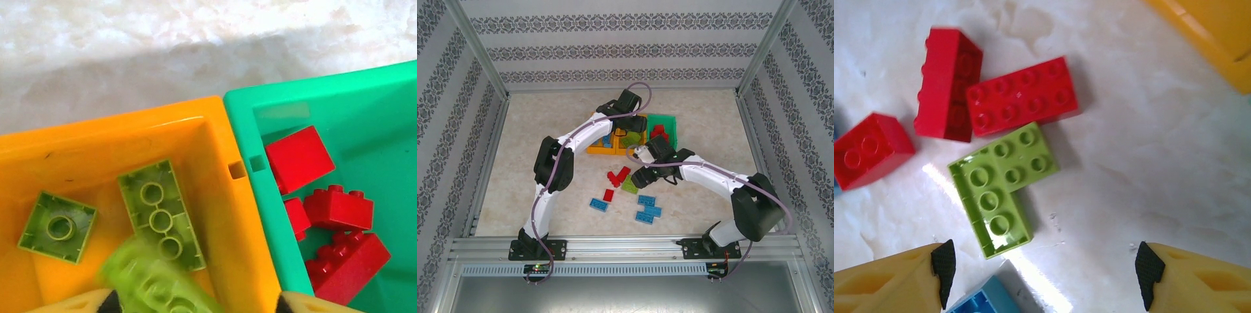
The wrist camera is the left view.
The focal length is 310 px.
claw alignment to the green bin at [326, 79] - right 0.063 metres and up 0.055 metres
distance from fingertips to the blurred lime brick at [161, 296] - 0.074 metres
remaining end effector advance to the green bin at [326, 79] - 0.092 metres
the long lime brick at [162, 217] horizontal side vs hand - left
forward fingertip travel left to the long lime brick at [162, 217] - 0.085 metres
